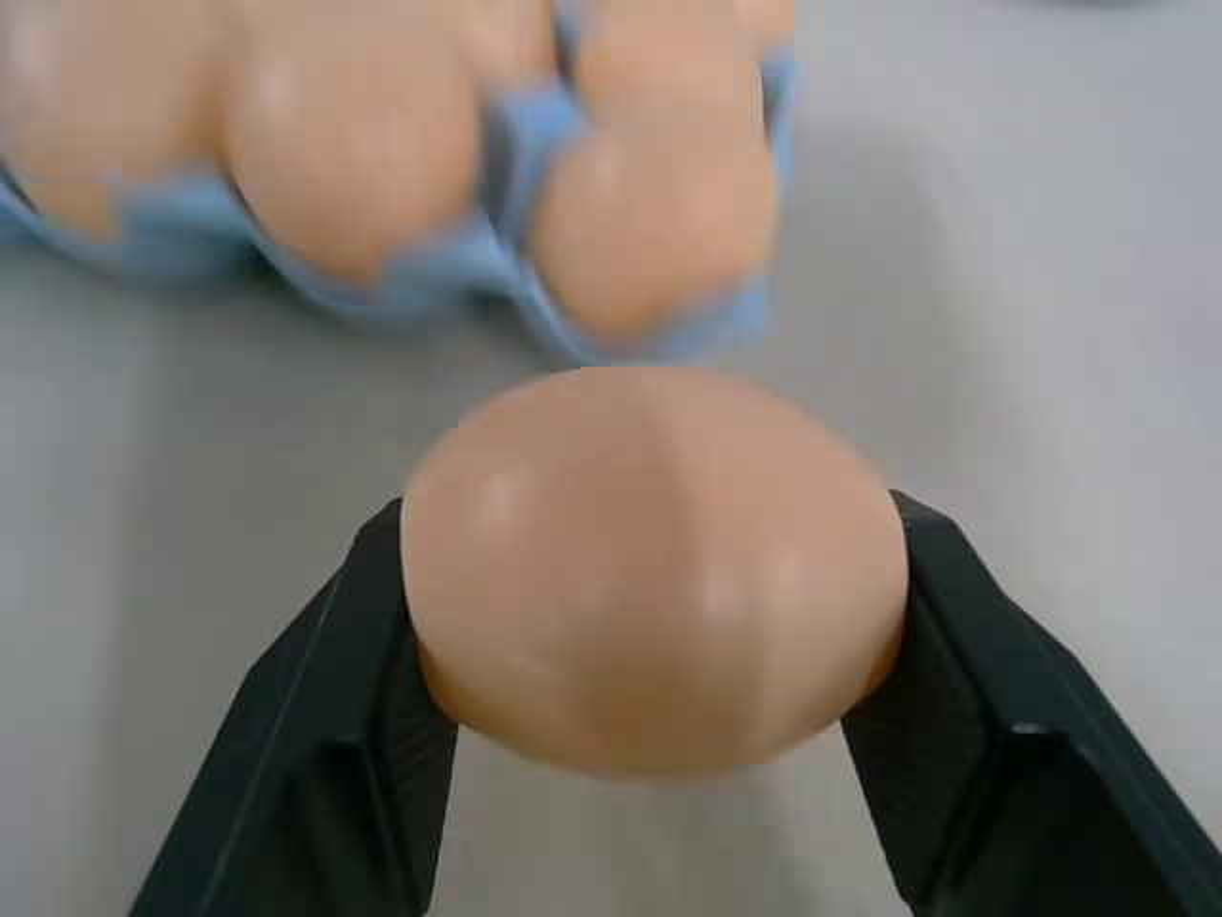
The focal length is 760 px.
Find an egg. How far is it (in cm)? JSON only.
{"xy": [655, 568], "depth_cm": 6.1}
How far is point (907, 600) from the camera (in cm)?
6.9
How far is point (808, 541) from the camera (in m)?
0.065
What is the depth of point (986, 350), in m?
0.154
